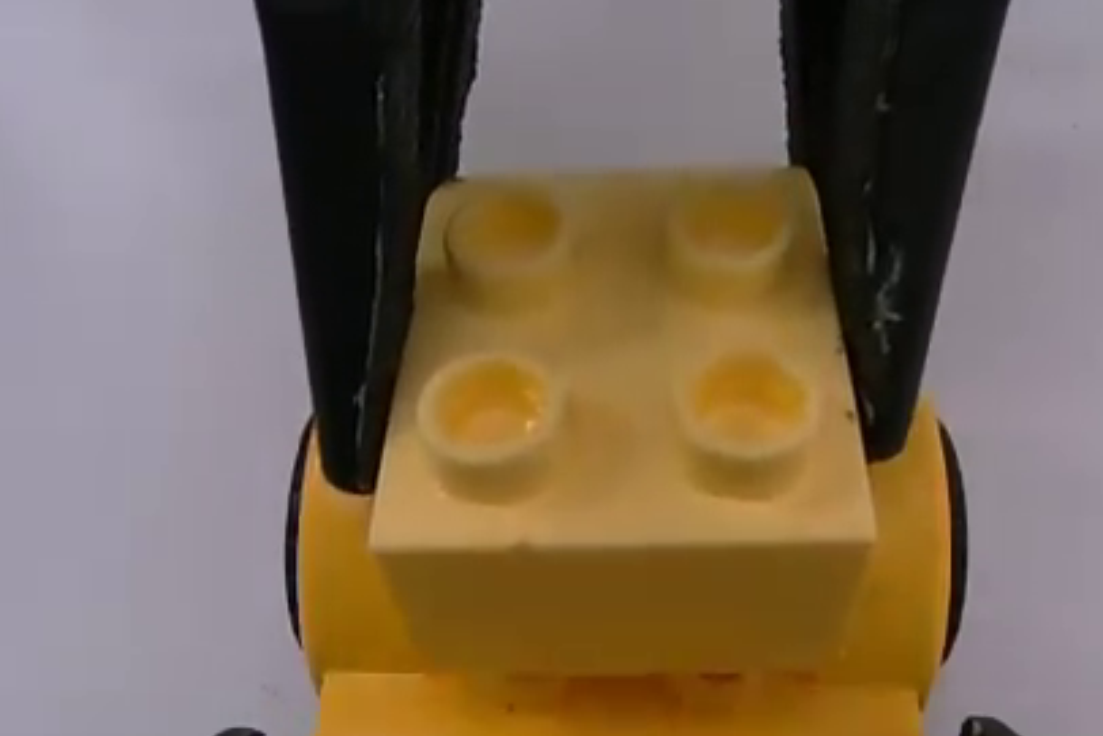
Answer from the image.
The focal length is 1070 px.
teleop here, will the yellow block seen at (623, 492) fit between the pads at 70 millimetres open? Answer yes or no.
yes

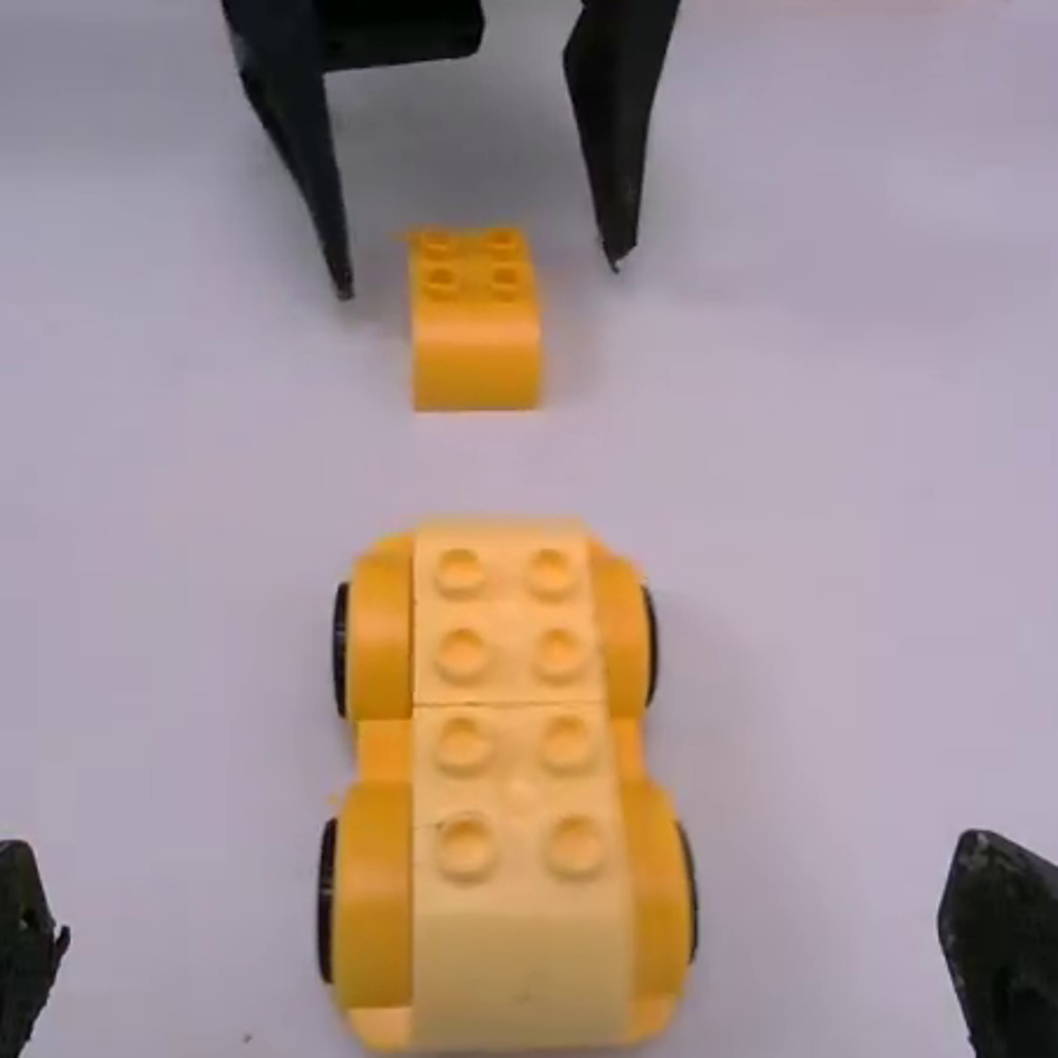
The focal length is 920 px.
teleop here, will the yellow car fit between the pads at 30 millimetres open? Answer yes or no.
no

